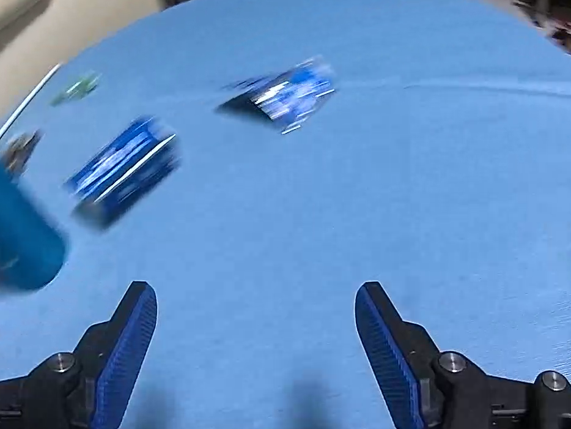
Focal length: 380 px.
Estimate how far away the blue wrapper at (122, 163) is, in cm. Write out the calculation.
Actual span ≈ 4.9 cm
Edge pixels: (107, 146), (146, 191)
Span in the image = √((146 - 107)² + (191 - 146)²) = 60 px
Depth = focal length × actual span / span in the image = 380 × 4.9 / 60 = 31.0 cm
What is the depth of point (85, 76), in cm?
56.9
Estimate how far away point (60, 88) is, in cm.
55.8
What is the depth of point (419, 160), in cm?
28.2
